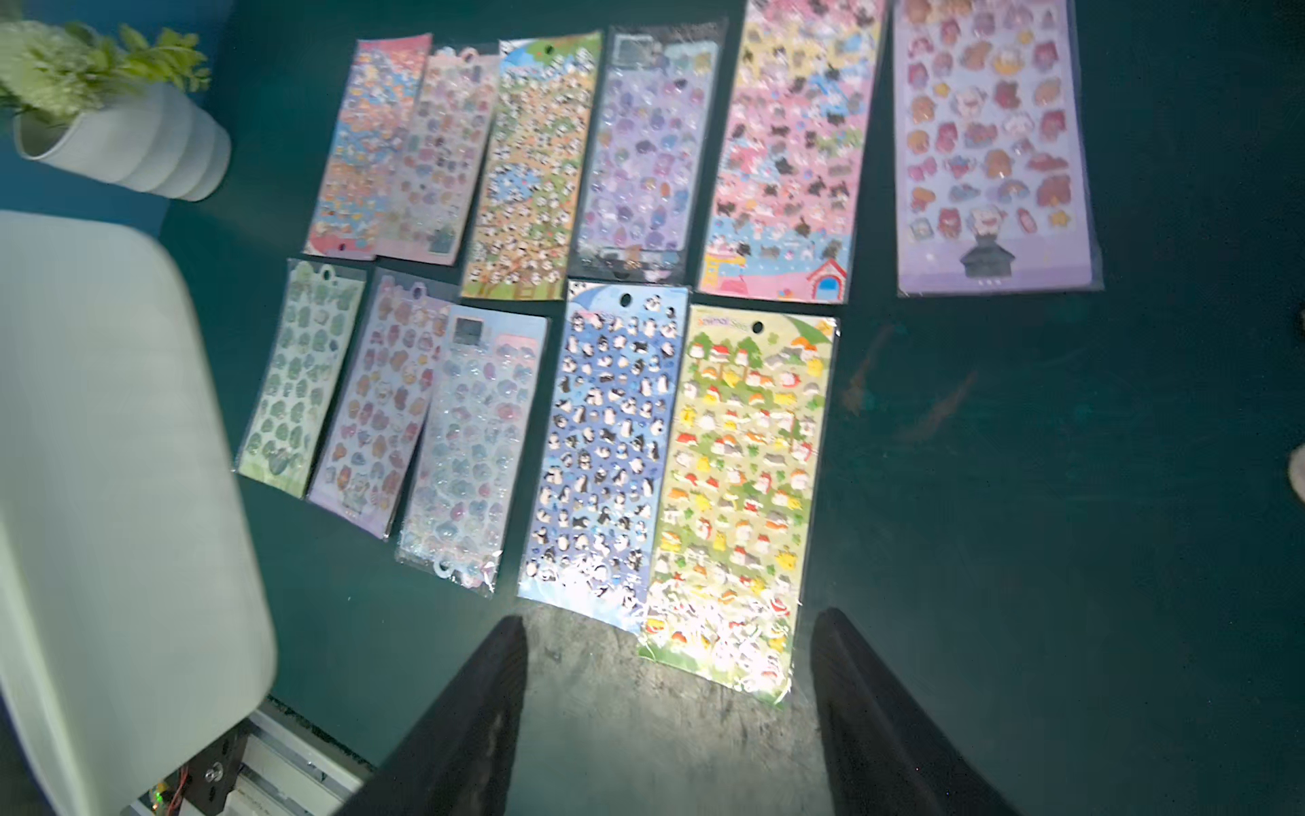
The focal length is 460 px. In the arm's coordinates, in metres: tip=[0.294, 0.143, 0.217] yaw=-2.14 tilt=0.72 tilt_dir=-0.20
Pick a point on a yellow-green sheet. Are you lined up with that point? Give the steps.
Yellow-green sheet: at (741, 494)
Where the gripper would land, going straight down: (761, 545)
Offset right in the picture ≈ -0.012 m
Offset up in the picture ≈ 0.029 m
Picture right, in the arm's axes = (cos(yaw), sin(yaw)) = (cos(-2.14), sin(-2.14)) = (-0.539, -0.842)
Picture up, in the arm's axes = (-sin(yaw), cos(yaw)) = (0.842, -0.539)
Move = offset right × picture right + offset up × picture up = -0.012 × (-0.539, -0.842) + 0.029 × (0.842, -0.539) = (0.031, -0.006) m
Goal = tip + move = (0.294, 0.143) + (0.031, -0.006) = (0.325, 0.137) m
Distance to move = √(0.031² + (-0.006)²) = 0.032 m
Lined up (within 0.02 m)? 0.032 ≥ 0.02, so no
